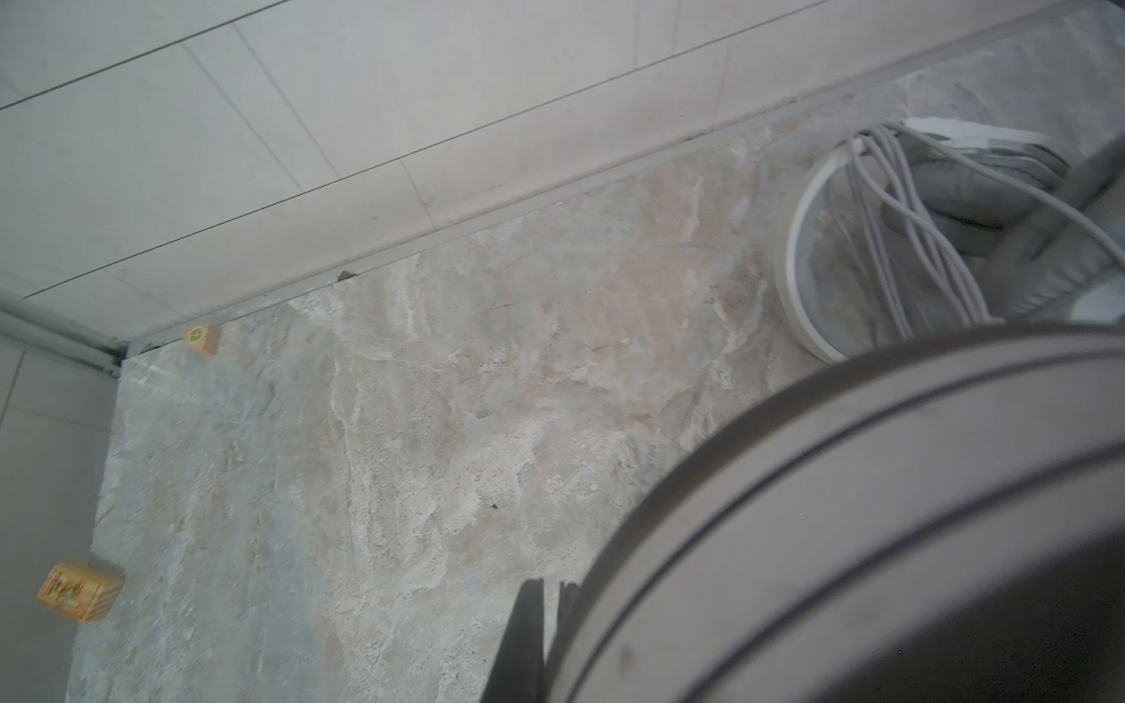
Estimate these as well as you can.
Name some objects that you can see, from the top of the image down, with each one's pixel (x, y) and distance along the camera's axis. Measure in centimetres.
1. white cable: [945, 267], 25.5 cm
2. white cable: [970, 288], 24.7 cm
3. small yellow block: [204, 338], 40.5 cm

